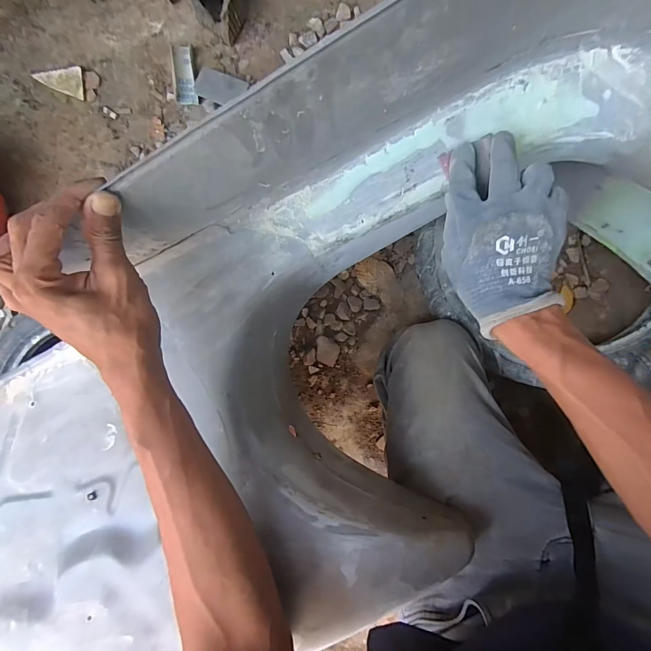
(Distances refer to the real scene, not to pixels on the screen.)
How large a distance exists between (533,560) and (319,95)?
0.53m

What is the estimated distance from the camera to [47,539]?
0.40m

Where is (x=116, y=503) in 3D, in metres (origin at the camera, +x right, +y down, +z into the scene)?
(-0.226, 0.192, 0.392)

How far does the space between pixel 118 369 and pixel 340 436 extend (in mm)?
538

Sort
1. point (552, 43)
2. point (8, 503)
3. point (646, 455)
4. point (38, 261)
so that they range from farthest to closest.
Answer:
point (8, 503), point (552, 43), point (646, 455), point (38, 261)

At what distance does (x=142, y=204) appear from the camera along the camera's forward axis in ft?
0.97

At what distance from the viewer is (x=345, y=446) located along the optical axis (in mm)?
736

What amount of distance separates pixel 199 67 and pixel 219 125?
0.63m

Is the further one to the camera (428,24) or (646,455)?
(646,455)

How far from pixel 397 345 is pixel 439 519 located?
0.27 metres

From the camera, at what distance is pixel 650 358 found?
1.603 feet

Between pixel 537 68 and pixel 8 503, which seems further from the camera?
pixel 8 503

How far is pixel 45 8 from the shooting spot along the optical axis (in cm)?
69.5

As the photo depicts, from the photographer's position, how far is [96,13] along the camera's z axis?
705mm

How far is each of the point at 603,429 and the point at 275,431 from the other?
1.031ft

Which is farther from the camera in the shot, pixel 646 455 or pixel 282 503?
pixel 282 503

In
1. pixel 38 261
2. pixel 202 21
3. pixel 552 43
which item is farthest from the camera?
pixel 202 21

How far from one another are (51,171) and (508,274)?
91.9 centimetres

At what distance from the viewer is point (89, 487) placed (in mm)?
395

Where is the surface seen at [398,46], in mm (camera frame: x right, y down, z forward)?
(51, -195, 254)

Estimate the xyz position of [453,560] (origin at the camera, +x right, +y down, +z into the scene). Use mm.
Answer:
(135, 248, 384)

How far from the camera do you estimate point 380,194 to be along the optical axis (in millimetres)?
377

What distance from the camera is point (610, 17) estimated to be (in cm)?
31.4
